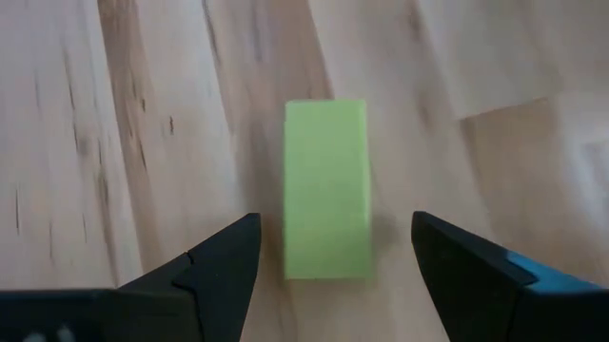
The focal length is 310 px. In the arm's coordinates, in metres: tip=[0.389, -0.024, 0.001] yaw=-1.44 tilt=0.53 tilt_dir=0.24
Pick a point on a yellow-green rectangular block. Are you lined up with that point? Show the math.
Yellow-green rectangular block: at (326, 190)
Going straight down, the gripper lands at: (339, 224)
Offset right in the picture ≈ -0.004 m
Offset up in the picture ≈ 0.012 m
Picture right, in the arm's axes = (cos(yaw), sin(yaw)) = (cos(-1.44), sin(-1.44)) = (0.130, -0.991)
Picture up, in the arm's axes = (-sin(yaw), cos(yaw)) = (0.991, 0.130)
Move = offset right × picture right + offset up × picture up = -0.004 × (0.130, -0.991) + 0.012 × (0.991, 0.130) = (0.011, 0.006) m
Target = tip + move = (0.389, -0.024) + (0.011, 0.006) = (0.400, -0.018) m
Distance to move = √(0.011² + 0.006²) = 0.013 m
Lined up (within 0.02 m)? 0.013 < 0.02, so yes
